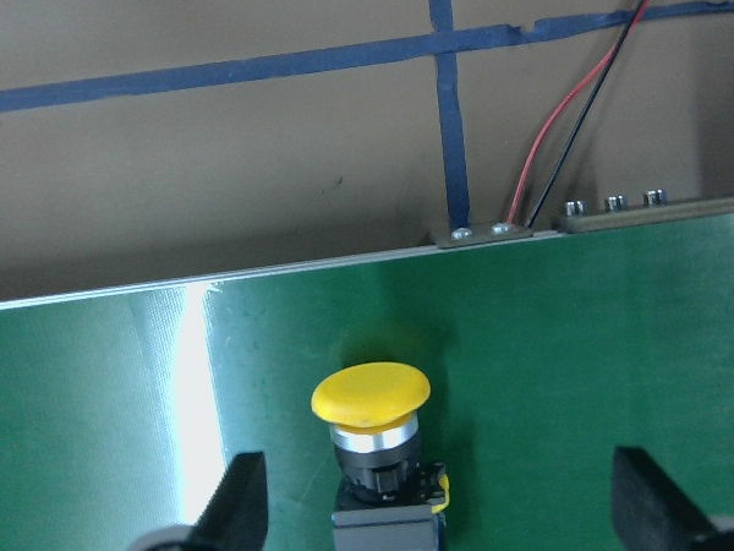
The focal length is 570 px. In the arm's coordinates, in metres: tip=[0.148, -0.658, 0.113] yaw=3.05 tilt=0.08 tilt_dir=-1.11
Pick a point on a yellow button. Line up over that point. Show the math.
Yellow button: pixel (371, 394)
Spot straight below the gripper: (432, 406)
Offset right in the picture ≈ -0.020 m
Offset up in the picture ≈ 0.010 m
Picture right, in the arm's axes = (cos(yaw), sin(yaw)) = (cos(3.05), sin(3.05)) = (-0.996, 0.091)
Picture up, in the arm's axes = (-sin(yaw), cos(yaw)) = (-0.091, -0.996)
Move = offset right × picture right + offset up × picture up = -0.020 × (-0.996, 0.091) + 0.010 × (-0.091, -0.996) = (0.019, -0.012) m
New position = tip + move = (0.148, -0.658) + (0.019, -0.012) = (0.167, -0.670) m
Length of the move = √(0.019² + (-0.012)²) = 0.022 m
Already lined up (within 0.02 m)? 0.022 ≥ 0.02, so no
